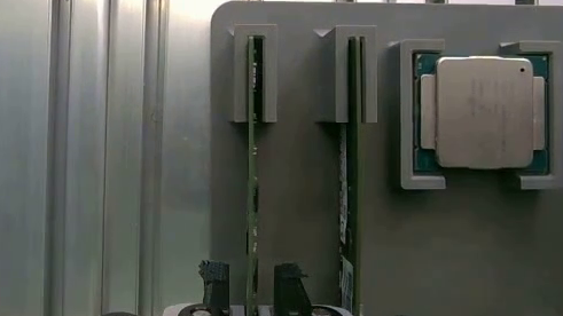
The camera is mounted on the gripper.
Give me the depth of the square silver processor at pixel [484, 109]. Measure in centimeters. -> 17.1 cm.
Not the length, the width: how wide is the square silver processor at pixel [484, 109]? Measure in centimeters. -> 3.9 cm.
